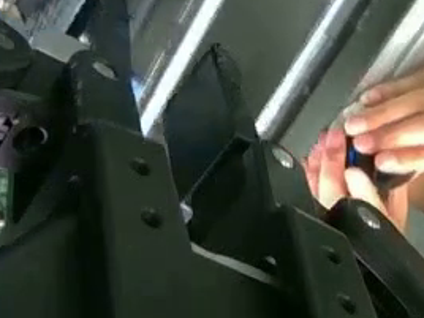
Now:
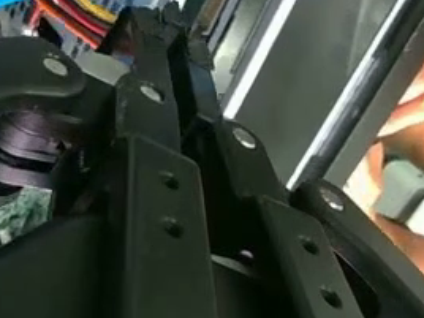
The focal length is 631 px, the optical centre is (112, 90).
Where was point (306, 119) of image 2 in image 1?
[260, 97]
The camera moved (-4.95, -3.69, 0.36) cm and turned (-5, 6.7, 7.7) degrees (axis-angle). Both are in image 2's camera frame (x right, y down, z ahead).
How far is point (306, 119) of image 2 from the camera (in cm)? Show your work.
Match in image 1: (260, 97)
Lens distortion: small
With the camera's turn undone = (260, 97) rotated by (5, -6.7, -7.7) degrees = (180, 28)
Disparity in x = 180 - 306 = -126 px
Pixels from centre = 180 - 112 = 68 px
Depth = (focal length * move right - pixels from centre * move ahead) / disparity = (631 * (-4.95) - 68 * 0.36) / (-126) = (-3123.45 - 24.48) / (-126) = -3147.93 / (-126) = 25.0 cm
